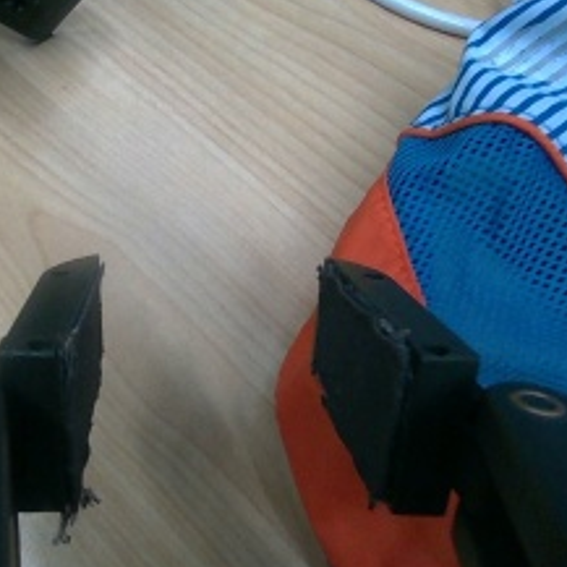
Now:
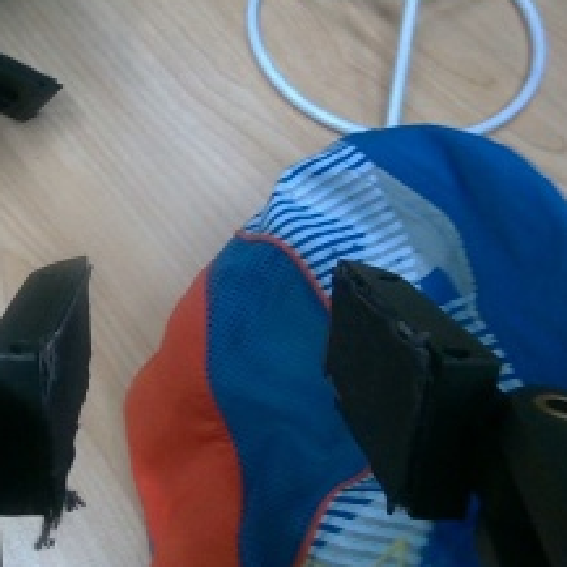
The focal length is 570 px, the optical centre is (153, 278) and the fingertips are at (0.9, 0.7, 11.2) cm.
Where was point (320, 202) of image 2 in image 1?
[540, 66]
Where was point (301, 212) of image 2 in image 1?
[520, 81]
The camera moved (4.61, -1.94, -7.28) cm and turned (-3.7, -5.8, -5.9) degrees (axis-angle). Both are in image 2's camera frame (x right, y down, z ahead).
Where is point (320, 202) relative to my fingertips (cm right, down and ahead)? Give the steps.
Same point in image 1: (540, 66)
Lens distortion: small
With the camera's turn undone = (540, 66) rotated by (3.7, 5.8, 5.9) degrees = (667, 52)
Disparity in x = 667 - 320 = 347 px
Pixels from centre = 667 - 153 = 514 px
Depth = (focal length * move right - pixels from centre * move ahead) / disparity = (570 * 4.61 - 514 * (-7.28)) / 347 = (2627.7 - (-3741.92)) / 347 = 6369.62 / 347 = 18.4 cm
Right of the camera = (x - centre x) * depth / focal length = (320 - 153) * 18.4 / 570 = 5.4 cm
Down from the camera = (y - centre y) * depth / focal length = (202 - 278) * 18.4 / 570 = -2.5 cm
Offset = (right, down, depth) - fingertips = (5.4, -2.5, 18.4) - (0.9, 0.7, 11.2) = (4.5, -3.2, 7.2) cm
If I closed now, would that point be between the fingertips? no
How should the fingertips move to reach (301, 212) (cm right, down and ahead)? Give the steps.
Same point in image 1: (520, 81)
Lens distortion: small
With the camera's turn undone = (520, 81) rotated by (3.7, 5.8, 5.9) degrees = (641, 68)
Disparity in x = 641 - 301 = 340 px
Pixels from centre = 641 - 153 = 488 px
Depth = (focal length * move right - pixels from centre * move ahead) / disparity = (570 * 4.61 - 488 * (-7.28)) / 340 = (2627.7 - (-3552.64)) / 340 = 6180.34 / 340 = 18.2 cm
Right of the camera = (x - centre x) * depth / focal length = (301 - 153) * 18.2 / 570 = 4.7 cm
Down from the camera = (y - centre y) * depth / focal length = (212 - 278) * 18.2 / 570 = -2.1 cm
Offset = (right, down, depth) - fingertips = (4.7, -2.1, 18.2) - (0.9, 0.7, 11.2) = (3.8, -2.8, 7.0) cm
If I closed now, would that point be between the fingertips? no
